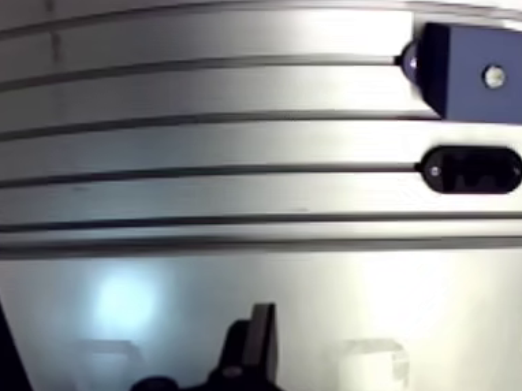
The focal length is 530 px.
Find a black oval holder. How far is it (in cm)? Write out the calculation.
Pixel: (473, 168)
Endpoints: (470, 145), (470, 193)
Size in the image = 193 - 145 = 48 px
Real size ~ 4.5 cm
Depth = focal length * real size / size in the image = 530 * 4.5 / 48 = 49.7 cm
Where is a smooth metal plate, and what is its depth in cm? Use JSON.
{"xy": [216, 291], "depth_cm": 51.9}
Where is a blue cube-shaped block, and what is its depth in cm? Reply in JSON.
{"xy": [477, 74], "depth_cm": 37.0}
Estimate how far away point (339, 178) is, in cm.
48.2
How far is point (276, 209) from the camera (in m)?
0.493
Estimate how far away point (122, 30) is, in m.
0.405
